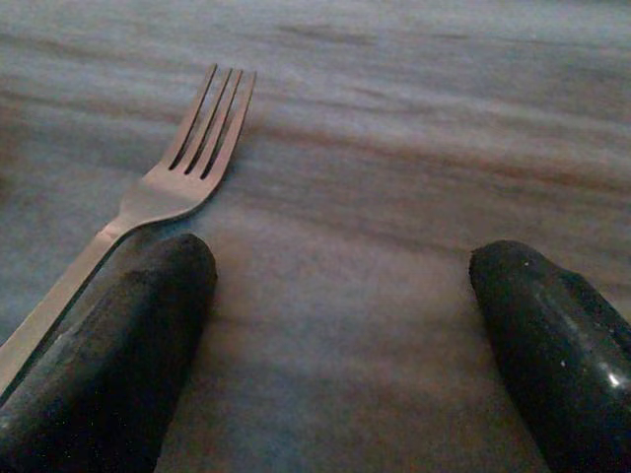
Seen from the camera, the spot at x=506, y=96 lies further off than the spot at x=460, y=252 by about 39 millimeters.
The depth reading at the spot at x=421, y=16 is 179 millimeters.
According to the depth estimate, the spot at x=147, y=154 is 127 millimeters from the camera.
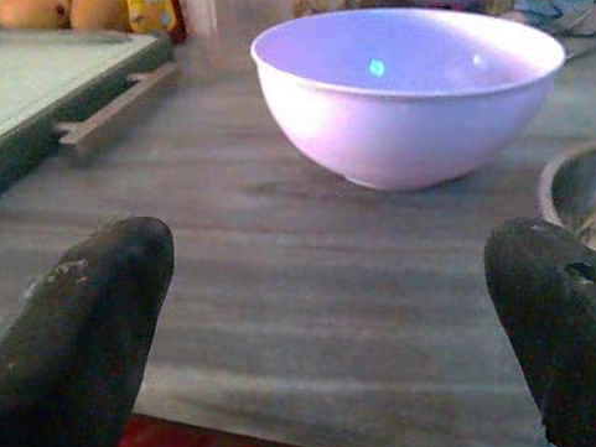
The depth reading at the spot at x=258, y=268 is 197 millimeters.
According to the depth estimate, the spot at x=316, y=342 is 165 millimeters from the camera.
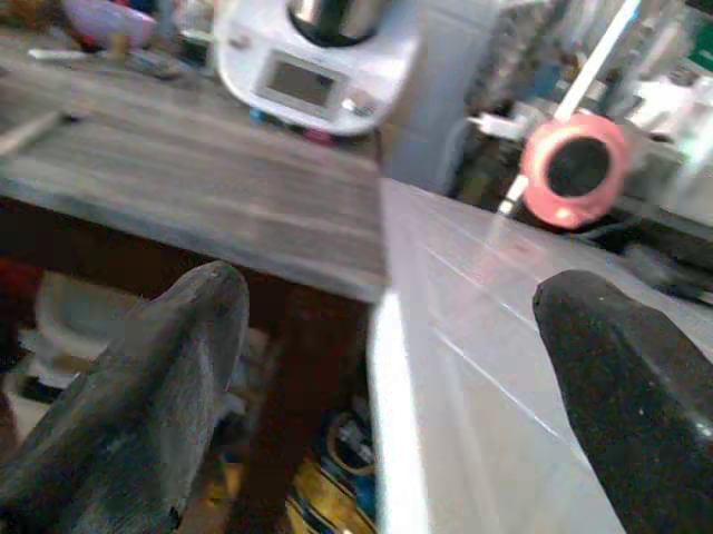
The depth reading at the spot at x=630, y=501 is 70 millimeters.
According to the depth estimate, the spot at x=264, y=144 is 571 millimeters from the camera.
